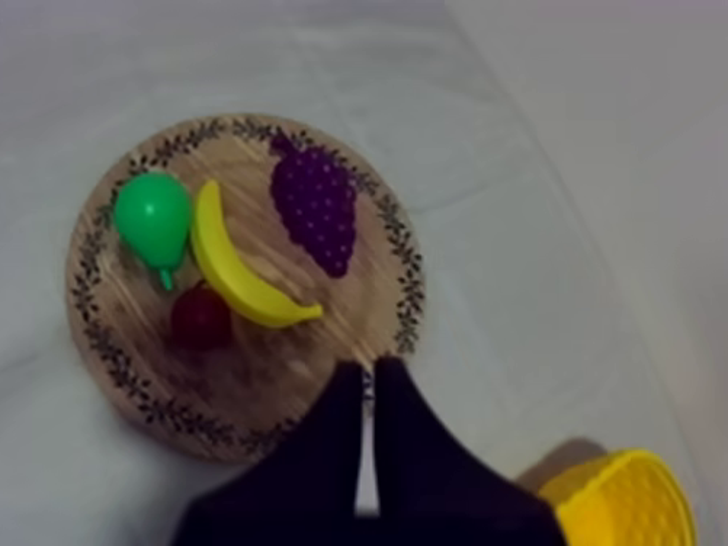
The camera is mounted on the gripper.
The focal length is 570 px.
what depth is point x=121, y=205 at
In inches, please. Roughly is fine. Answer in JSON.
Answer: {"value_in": 16}
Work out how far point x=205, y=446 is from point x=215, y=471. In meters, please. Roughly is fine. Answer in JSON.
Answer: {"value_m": 0.02}
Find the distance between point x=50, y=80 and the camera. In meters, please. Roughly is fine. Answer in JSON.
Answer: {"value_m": 0.45}
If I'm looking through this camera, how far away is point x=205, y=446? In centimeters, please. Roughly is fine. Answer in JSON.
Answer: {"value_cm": 41}
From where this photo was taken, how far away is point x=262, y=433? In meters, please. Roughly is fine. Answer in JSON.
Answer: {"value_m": 0.42}
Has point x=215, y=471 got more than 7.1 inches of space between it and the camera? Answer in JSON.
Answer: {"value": true}
